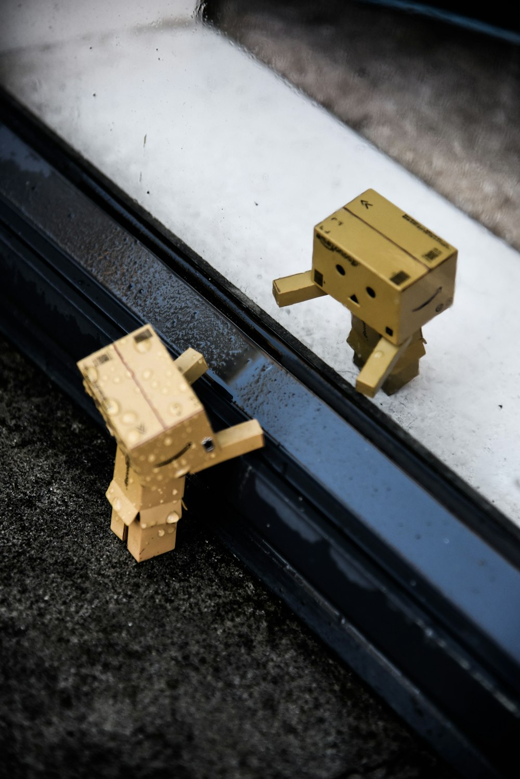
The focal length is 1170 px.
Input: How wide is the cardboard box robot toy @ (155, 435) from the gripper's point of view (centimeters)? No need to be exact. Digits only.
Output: 5
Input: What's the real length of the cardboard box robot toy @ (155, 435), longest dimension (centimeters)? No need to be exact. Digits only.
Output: 7
